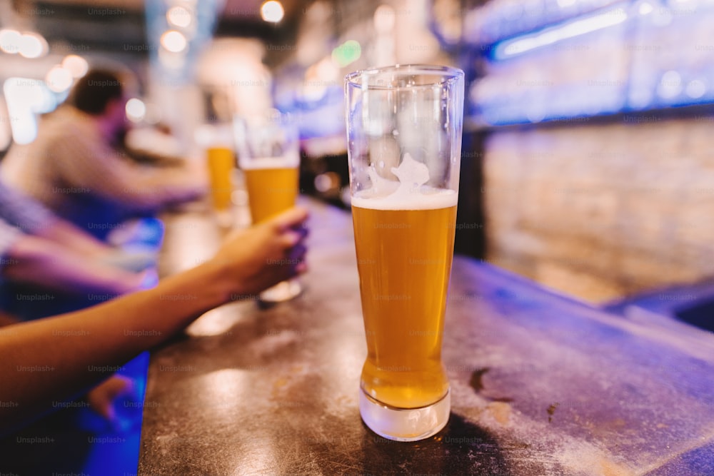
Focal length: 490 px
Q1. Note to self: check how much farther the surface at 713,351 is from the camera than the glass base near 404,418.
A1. 9.1 cm

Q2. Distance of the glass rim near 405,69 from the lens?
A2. 29.1 cm

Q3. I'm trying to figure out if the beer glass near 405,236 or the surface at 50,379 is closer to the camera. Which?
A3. the beer glass near 405,236

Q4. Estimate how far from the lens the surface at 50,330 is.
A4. 37.4 cm

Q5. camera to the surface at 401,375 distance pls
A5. 32.9 cm

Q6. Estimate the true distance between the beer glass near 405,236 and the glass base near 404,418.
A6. 11.5 cm

